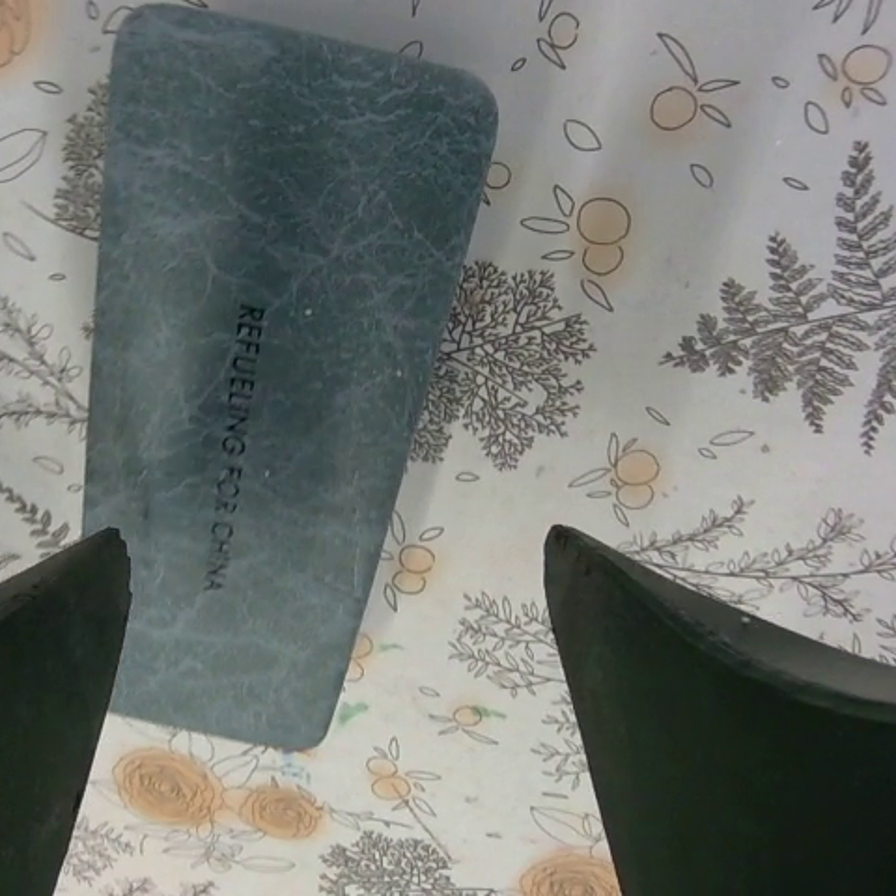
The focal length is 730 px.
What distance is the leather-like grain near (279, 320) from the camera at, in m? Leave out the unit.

0.134

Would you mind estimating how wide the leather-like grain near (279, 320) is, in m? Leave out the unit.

0.064

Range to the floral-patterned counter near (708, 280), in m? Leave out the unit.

0.156

